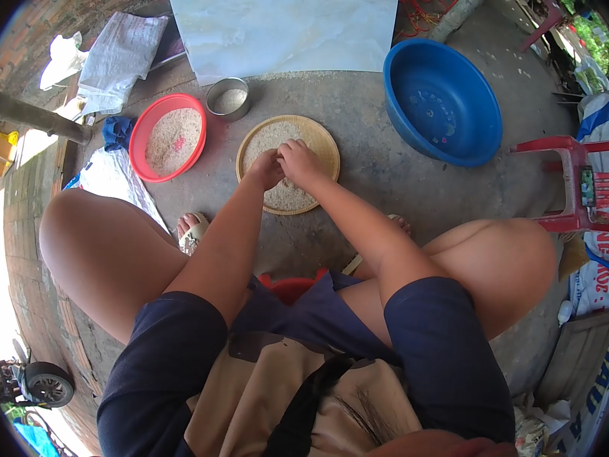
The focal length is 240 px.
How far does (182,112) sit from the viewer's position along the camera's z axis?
0.571 metres

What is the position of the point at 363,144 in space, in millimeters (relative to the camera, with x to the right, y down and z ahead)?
(163, -234, 607)

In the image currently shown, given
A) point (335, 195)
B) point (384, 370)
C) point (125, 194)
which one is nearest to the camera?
point (384, 370)

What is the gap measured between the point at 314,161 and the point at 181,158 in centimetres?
39.6

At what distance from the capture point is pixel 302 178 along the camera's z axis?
452mm

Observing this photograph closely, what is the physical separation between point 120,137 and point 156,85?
0.215m

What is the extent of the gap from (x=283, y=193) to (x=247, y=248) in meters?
0.300

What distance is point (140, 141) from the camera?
0.557m

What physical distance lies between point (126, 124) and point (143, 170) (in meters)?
0.219

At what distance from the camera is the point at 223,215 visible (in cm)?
33.6

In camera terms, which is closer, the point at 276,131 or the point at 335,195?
the point at 335,195

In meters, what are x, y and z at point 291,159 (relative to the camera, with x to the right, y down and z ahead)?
(-0.027, -0.139, 0.459)

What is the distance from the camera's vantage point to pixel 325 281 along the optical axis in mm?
441

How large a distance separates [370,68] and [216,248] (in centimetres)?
67.1

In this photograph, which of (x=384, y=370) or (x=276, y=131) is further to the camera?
(x=276, y=131)

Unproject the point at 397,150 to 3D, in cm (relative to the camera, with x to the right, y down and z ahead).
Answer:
(26.4, -22.2, 60.6)

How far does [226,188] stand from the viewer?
611 mm

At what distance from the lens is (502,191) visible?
61.1 cm

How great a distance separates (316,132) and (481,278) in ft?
1.742

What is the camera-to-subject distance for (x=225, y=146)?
608mm

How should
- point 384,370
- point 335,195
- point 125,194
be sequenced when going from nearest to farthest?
point 384,370 < point 335,195 < point 125,194

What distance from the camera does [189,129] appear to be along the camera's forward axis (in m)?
0.584

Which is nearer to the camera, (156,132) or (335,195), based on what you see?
(335,195)
